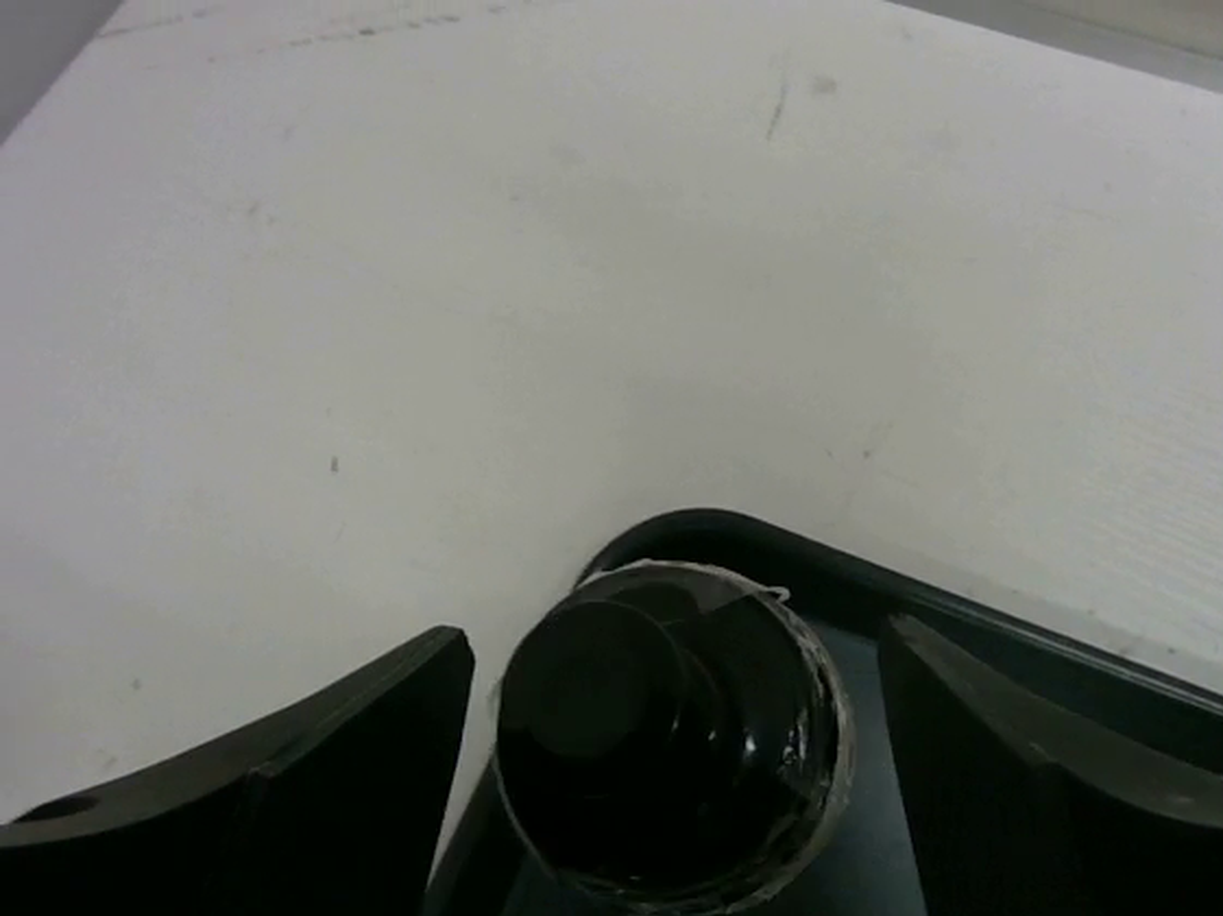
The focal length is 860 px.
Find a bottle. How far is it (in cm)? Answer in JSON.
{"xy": [676, 746], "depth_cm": 11.0}
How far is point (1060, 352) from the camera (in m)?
0.270
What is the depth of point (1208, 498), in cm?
25.0
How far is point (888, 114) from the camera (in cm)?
30.7
